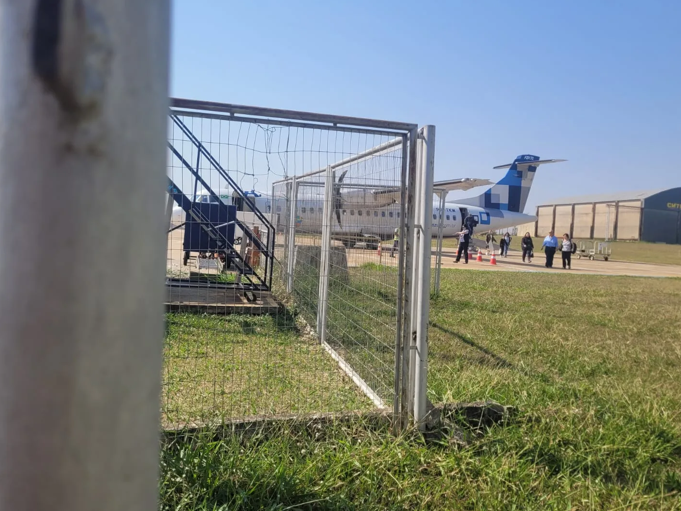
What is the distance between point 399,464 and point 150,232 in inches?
114

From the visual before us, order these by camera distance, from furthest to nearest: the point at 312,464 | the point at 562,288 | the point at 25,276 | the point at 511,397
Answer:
the point at 562,288, the point at 511,397, the point at 312,464, the point at 25,276

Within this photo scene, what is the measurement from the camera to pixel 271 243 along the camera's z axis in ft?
29.8

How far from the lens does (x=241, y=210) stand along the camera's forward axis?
23.3 ft

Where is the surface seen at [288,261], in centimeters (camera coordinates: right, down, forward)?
(-75, 9, 815)

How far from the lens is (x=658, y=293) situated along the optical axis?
13.3 m

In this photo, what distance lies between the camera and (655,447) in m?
3.67

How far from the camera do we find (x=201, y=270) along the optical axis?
10377 millimetres

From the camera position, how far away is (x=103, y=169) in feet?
2.11

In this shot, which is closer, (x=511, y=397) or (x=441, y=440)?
(x=441, y=440)

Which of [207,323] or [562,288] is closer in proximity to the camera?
[207,323]

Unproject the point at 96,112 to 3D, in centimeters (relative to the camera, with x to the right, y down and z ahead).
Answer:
(-28, -16, 64)

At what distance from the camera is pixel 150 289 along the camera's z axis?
2.28ft

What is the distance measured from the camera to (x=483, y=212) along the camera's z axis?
32.7 metres

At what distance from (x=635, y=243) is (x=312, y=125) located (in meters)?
47.6

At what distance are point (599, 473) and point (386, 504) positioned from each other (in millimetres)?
1388

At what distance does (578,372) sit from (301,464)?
3.49 meters

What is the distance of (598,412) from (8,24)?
177 inches

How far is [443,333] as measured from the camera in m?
7.17

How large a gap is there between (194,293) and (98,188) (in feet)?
25.9

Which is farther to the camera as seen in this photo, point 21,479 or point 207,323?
point 207,323

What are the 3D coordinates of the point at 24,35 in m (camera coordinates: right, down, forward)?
(-0.36, -0.25, 0.64)

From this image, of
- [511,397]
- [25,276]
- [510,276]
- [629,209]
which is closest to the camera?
[25,276]
